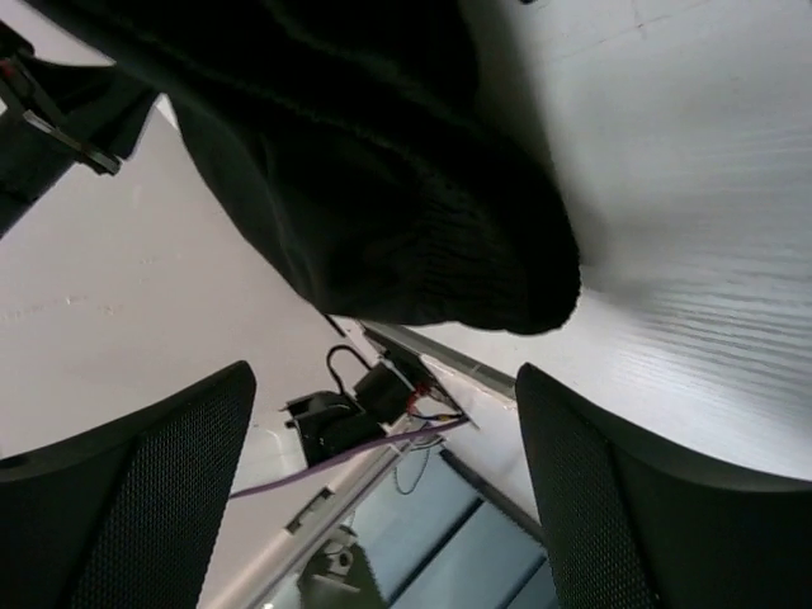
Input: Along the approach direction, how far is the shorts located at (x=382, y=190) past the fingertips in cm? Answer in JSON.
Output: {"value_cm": 3.6}
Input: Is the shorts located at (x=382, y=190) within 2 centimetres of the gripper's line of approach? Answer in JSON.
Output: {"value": false}
